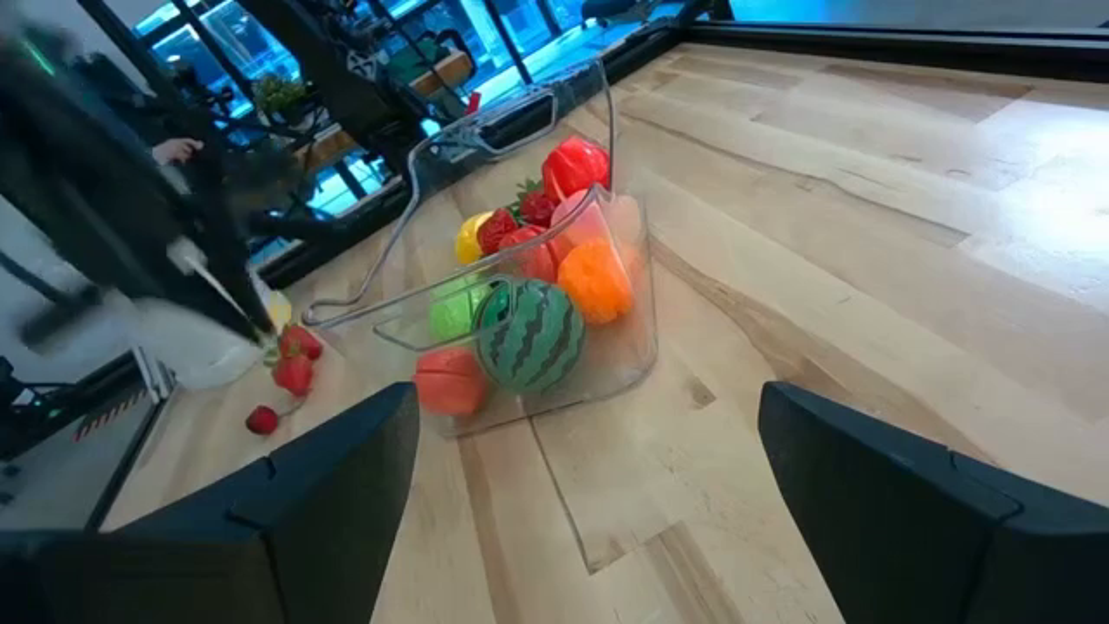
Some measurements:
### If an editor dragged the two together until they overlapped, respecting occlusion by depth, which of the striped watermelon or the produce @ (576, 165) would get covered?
the produce

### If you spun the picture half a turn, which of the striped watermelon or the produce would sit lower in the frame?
the produce

